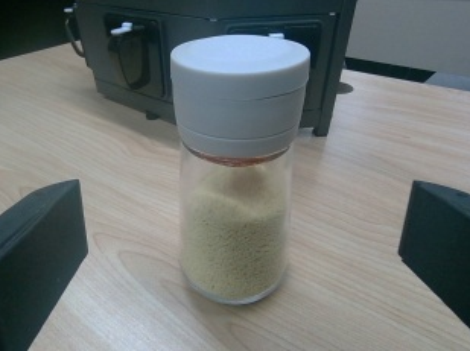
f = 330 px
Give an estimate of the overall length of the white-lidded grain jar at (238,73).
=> about 160 mm
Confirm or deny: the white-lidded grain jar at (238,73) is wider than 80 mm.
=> no
